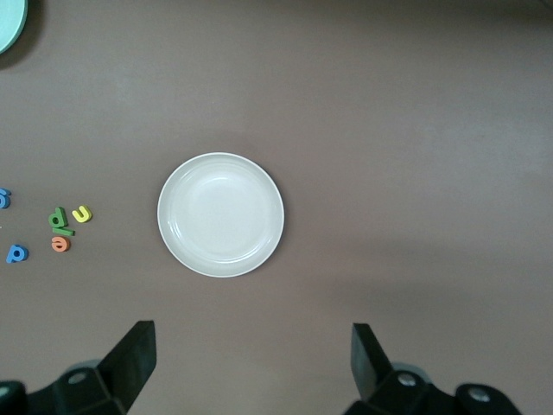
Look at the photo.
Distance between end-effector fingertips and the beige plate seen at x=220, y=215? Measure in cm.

approximately 39.2 cm

